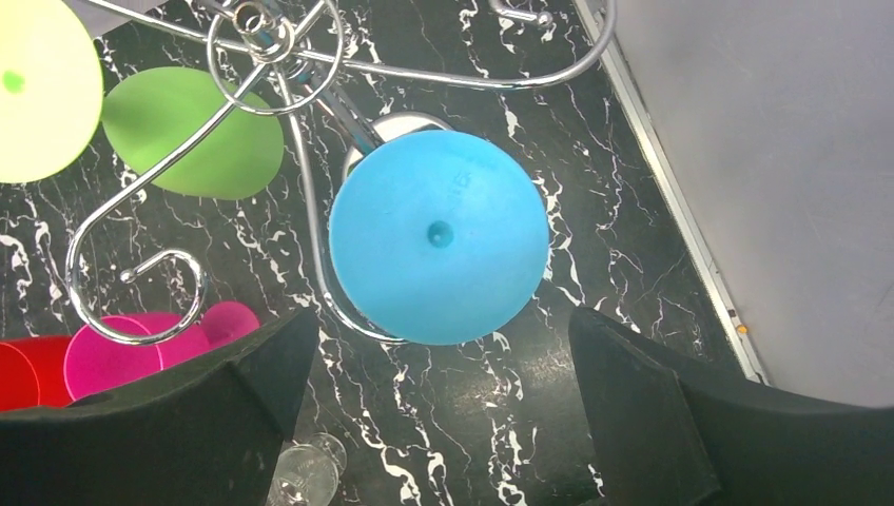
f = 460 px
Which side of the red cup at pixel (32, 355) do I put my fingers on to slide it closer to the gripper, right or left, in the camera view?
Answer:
Left.
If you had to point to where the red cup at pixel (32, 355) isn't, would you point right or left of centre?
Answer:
Right.
